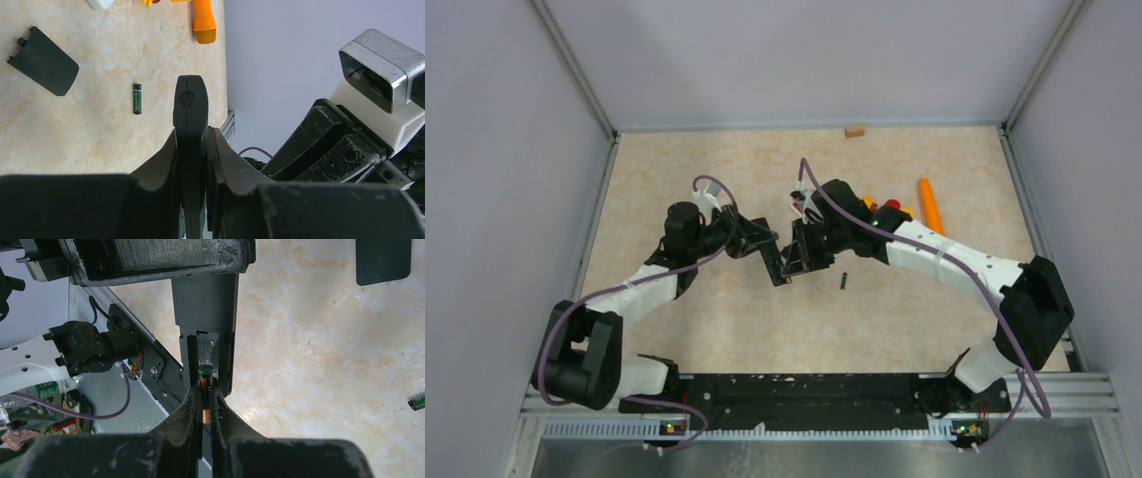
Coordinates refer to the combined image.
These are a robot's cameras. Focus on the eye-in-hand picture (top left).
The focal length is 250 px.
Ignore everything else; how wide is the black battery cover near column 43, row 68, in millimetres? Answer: 37
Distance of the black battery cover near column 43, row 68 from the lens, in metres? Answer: 0.215
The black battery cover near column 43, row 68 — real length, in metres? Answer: 0.058
